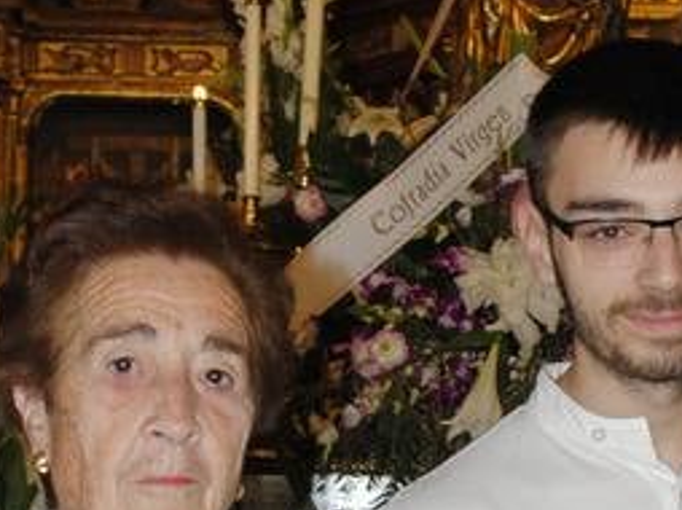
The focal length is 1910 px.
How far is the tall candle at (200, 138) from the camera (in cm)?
320.7
